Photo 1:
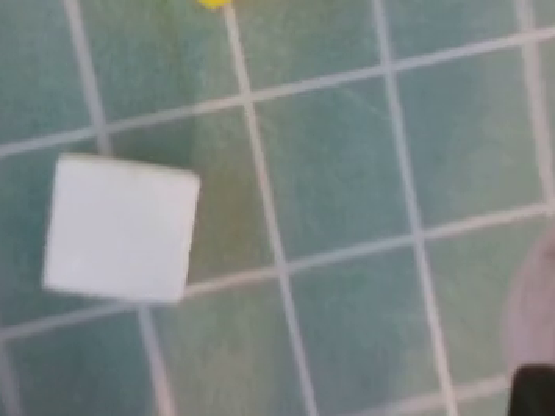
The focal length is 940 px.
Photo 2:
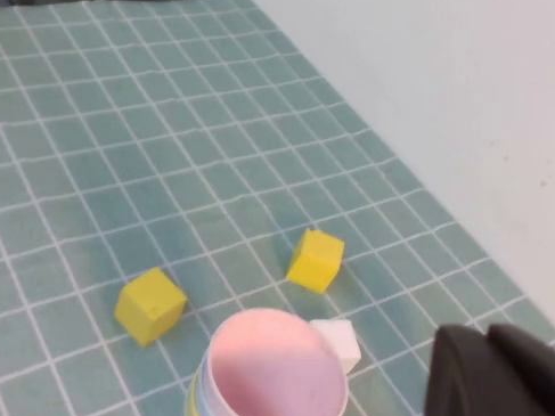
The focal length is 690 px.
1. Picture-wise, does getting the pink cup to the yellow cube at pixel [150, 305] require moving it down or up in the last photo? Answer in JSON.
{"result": "up"}
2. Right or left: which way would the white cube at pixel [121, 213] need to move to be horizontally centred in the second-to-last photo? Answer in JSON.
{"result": "right"}
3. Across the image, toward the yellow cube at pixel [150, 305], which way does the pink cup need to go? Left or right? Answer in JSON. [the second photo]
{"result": "left"}
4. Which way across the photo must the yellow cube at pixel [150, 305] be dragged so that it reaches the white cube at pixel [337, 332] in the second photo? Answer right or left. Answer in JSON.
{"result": "right"}
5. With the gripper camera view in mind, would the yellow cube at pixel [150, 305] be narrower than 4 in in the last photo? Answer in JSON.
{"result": true}
